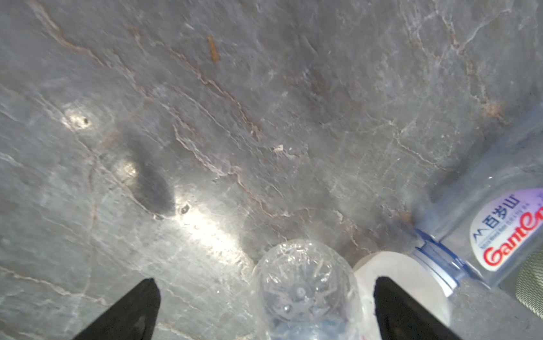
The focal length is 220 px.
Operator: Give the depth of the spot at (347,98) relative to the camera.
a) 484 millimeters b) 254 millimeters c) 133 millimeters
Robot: c
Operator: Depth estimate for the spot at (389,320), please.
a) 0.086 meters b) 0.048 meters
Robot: a
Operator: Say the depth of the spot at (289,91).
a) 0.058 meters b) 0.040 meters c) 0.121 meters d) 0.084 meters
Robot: c
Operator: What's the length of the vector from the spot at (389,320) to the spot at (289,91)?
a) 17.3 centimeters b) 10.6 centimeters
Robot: b
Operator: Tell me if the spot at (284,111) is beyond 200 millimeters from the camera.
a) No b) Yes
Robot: a
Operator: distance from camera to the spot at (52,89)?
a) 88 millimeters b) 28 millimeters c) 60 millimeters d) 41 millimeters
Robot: a
